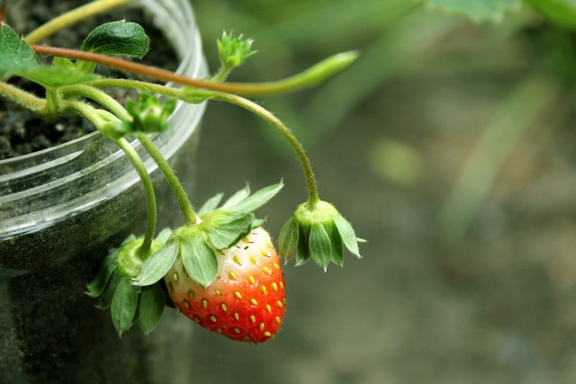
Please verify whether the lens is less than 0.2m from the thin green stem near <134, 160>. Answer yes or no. no
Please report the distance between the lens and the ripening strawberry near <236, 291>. 0.264m
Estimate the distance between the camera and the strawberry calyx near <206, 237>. 0.254m
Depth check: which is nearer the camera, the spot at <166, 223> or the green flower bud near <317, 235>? the green flower bud near <317, 235>
